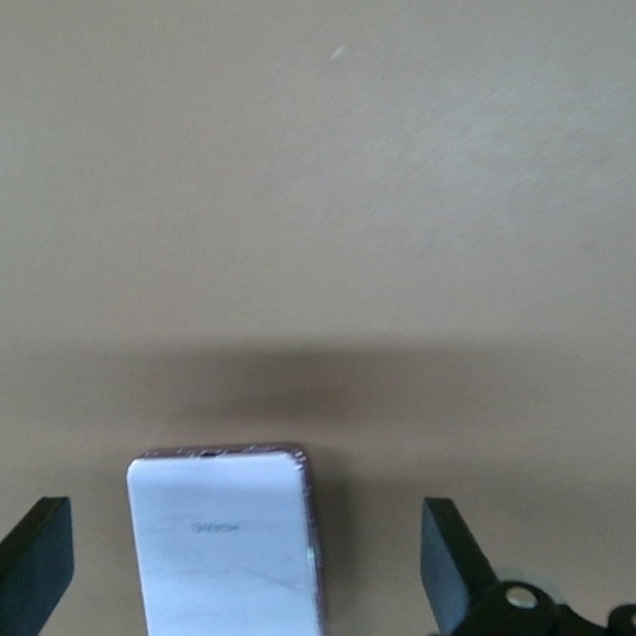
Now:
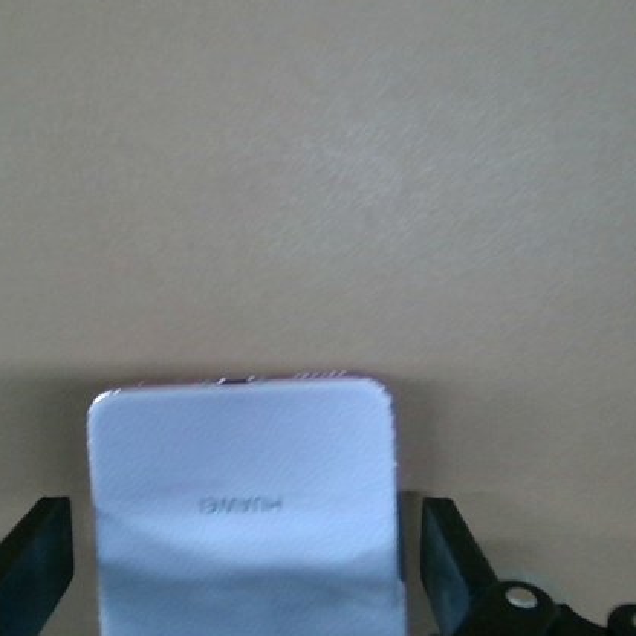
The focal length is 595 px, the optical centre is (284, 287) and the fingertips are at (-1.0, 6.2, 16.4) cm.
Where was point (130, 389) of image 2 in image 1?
[148, 458]
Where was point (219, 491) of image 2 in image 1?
[202, 519]
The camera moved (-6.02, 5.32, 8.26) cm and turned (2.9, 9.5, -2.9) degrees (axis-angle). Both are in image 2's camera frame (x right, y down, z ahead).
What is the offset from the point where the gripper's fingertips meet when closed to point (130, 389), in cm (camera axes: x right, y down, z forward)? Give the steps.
Same point in image 1: (148, 458)
Lens distortion: small
With the camera's turn undone = (148, 458) rotated by (-2.9, -9.5, 2.9) degrees = (26, 492)
Parallax in x = 26 − 130 = -104 px
Pixels from centre = 26 − 284 = -258 px
Depth = (focal length × move right − pixels from centre × move ahead) / parallax = (595 × (-6.02) − (-258) × 8.26) / (-104) = (-3581.9 − (-2131.08)) / (-104) = -1450.82 / (-104) = 14.0 cm
Right of the camera = (x − centre x) × depth / focal length = (130 − 284) × 14.0 / 595 = -3.6 cm
Down from the camera = (y − centre y) × depth / focal length = (389 − 287) × 14.0 / 595 = 2.4 cm
Offset = (right, down, depth) − fingertips = (-3.6, 2.4, 14.0) − (-1.0, 6.2, 16.4) = (-2.6, -3.8, -2.4) cm
Between the fingers? no
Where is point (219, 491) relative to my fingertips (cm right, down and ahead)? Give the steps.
Same point in image 1: (202, 519)
Lens distortion: small
With the camera's turn undone = (202, 519) rotated by (-2.9, -9.5, 2.9) degrees = (82, 557)
Parallax in x = 82 − 219 = -137 px
Pixels from centre = 82 − 284 = -202 px
Depth = (focal length × move right − pixels from centre × move ahead) / parallax = (595 × (-6.02) − (-202) × 8.26) / (-137) = (-3581.9 − (-1668.52)) / (-137) = -1913.38 / (-137) = 14.0 cm
Right of the camera = (x − centre x) × depth / focal length = (219 − 284) × 14.0 / 595 = -1.5 cm
Down from the camera = (y − centre y) × depth / focal length = (491 − 287) × 14.0 / 595 = 4.8 cm
Offset = (right, down, depth) − fingertips = (-1.5, 4.8, 14.0) − (-1.0, 6.2, 16.4) = (-0.5, -1.4, -2.4) cm
Between the fingers? maybe
